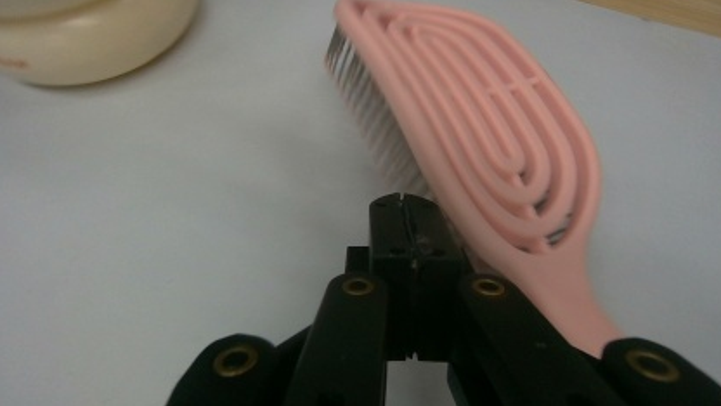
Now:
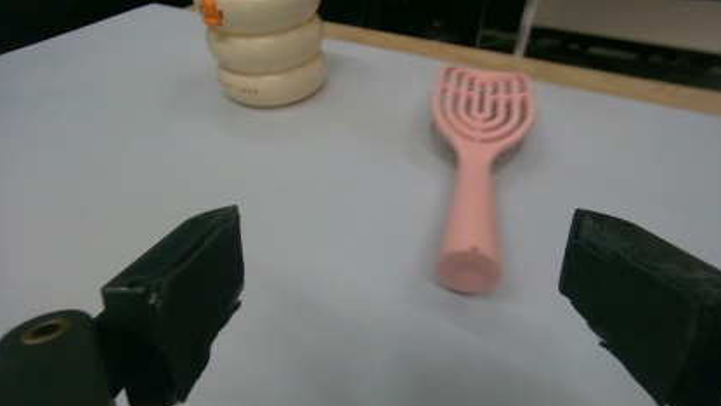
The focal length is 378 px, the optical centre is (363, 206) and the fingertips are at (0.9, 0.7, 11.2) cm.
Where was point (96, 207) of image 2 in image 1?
out of view
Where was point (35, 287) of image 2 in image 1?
out of view
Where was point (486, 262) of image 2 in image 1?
out of view
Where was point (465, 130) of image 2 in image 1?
[503, 217]
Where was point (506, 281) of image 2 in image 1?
out of view
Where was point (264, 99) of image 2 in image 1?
[53, 76]
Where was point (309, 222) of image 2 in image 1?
out of view
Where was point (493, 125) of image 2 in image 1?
[544, 189]
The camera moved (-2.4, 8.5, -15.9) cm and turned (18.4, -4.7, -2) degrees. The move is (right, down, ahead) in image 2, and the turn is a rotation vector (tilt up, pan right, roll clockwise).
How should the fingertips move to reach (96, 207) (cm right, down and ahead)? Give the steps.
In image 1: out of view, so can't triangulate
Depth ≈ 25.5 cm
Right of the camera ≈ -18.2 cm
Down from the camera ≈ 0.1 cm
Offset = (right, down, depth) - fingertips = (-18.2, 0.1, 25.5) - (0.9, 0.7, 11.2) = (-19.1, -0.6, 14.3) cm
Between the fingers? no
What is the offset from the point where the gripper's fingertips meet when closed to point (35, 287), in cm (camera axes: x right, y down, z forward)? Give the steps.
In image 1: out of view, so can't triangulate
Depth ≈ 20.9 cm
Right of the camera ≈ -18.3 cm
Down from the camera ≈ 4.5 cm
Offset = (right, down, depth) - fingertips = (-18.3, 4.5, 20.9) - (0.9, 0.7, 11.2) = (-19.2, 3.8, 9.7) cm
Between the fingers? no
